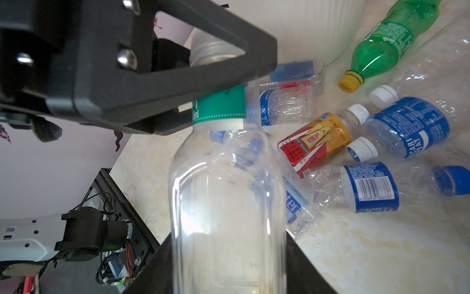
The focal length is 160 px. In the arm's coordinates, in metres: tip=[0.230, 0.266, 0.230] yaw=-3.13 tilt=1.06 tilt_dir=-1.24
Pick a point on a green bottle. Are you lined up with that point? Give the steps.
Green bottle: at (412, 15)
Going straight down, the gripper lands at: (292, 235)
Gap right in the picture ≈ 0.228 m
Gap up in the picture ≈ 0.261 m
Picture right, in the arm's axes = (cos(yaw), sin(yaw)) = (cos(-3.13), sin(-3.13)) = (-1.000, -0.012)
Picture up, in the arm's axes = (-sin(yaw), cos(yaw)) = (0.012, -1.000)
Move = gap right · picture right + gap up · picture up = 0.228 · (-1.000, -0.012) + 0.261 · (0.012, -1.000) = (-0.225, -0.264) m
Target = tip + move = (0.230, 0.266) + (-0.225, -0.264) = (0.005, 0.002) m
Distance to move = √((-0.225)² + (-0.264)²) = 0.347 m
Lined up (within 0.02 m)? 0.347 ≥ 0.02, so no
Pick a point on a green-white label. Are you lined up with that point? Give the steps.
Green-white label: at (392, 32)
Going straight down, the gripper lands at: (292, 235)
Gap right in the picture ≈ 0.199 m
Gap up in the picture ≈ 0.243 m
Picture right, in the arm's axes = (cos(yaw), sin(yaw)) = (cos(-3.13), sin(-3.13)) = (-1.000, -0.012)
Picture up, in the arm's axes = (-sin(yaw), cos(yaw)) = (0.012, -1.000)
Move = gap right · picture right + gap up · picture up = 0.199 · (-1.000, -0.012) + 0.243 · (0.012, -1.000) = (-0.196, -0.245) m
Target = tip + move = (0.230, 0.266) + (-0.196, -0.245) = (0.034, 0.021) m
Distance to move = √((-0.196)² + (-0.245)²) = 0.314 m
Lined up (within 0.02 m)? 0.314 ≥ 0.02, so no
